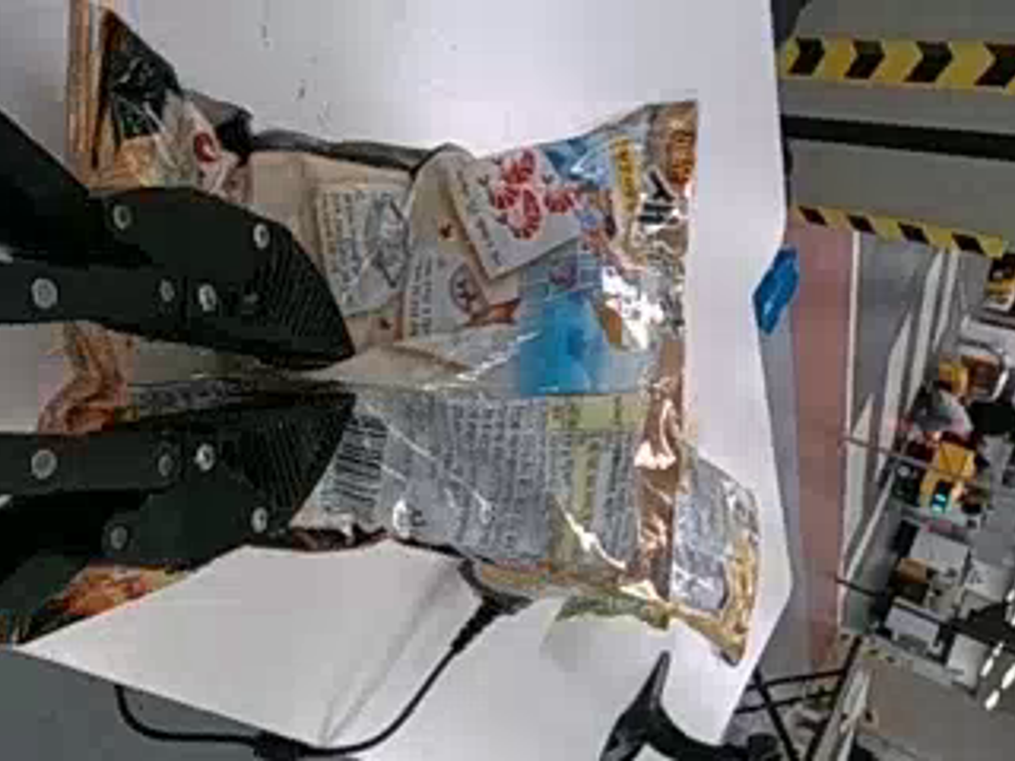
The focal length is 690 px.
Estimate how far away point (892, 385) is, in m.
6.380
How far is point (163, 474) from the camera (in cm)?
14.8
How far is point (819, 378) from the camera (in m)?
4.303
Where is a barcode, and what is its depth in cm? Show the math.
Pixel: (350, 489)
Endpoints: (346, 504), (368, 415)
Size in the image = sqrt((368 - 346)^2 + (504 - 415)^2) = 92 px
Real size: about 2.9 cm
Depth = focal length * real size / size in the image = 690 * 2.9 / 92 = 21.8 cm
